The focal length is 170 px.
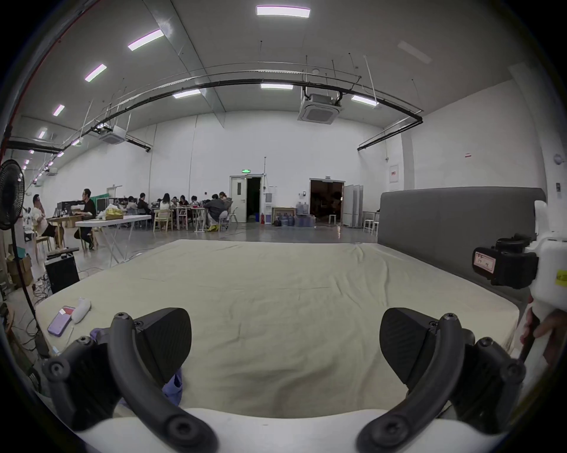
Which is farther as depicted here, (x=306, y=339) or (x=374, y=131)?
(x=374, y=131)

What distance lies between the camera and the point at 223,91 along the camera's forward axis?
15.852 feet

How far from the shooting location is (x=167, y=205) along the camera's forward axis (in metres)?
4.350

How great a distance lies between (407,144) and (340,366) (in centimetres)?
909.9

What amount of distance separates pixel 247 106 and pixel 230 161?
2.684 m

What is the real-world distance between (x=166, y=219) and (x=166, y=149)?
4.514 metres

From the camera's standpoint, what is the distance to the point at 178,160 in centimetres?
645.9

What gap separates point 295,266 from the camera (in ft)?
3.007

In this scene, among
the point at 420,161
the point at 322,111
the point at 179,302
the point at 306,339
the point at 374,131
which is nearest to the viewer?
the point at 306,339

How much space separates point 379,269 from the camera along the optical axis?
0.833 m

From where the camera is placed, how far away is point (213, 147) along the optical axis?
21.565ft

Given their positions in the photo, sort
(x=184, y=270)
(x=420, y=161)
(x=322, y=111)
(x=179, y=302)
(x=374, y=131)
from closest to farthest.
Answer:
(x=179, y=302), (x=184, y=270), (x=322, y=111), (x=420, y=161), (x=374, y=131)

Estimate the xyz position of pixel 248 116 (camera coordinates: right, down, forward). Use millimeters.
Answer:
(-1607, -5030, 6508)

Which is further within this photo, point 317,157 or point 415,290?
point 317,157

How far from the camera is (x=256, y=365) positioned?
0.279 meters

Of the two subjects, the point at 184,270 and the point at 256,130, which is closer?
the point at 184,270

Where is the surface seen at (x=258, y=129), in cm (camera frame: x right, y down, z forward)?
(-111.1, -435.5, 665.1)

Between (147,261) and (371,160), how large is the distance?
353.49 inches

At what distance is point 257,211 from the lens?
24.320 feet

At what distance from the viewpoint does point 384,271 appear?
79.3 centimetres

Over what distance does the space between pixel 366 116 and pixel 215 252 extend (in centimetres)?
864.5

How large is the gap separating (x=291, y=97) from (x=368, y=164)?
4753 millimetres

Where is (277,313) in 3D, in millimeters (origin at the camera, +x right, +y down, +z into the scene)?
(-21, 273, 485)
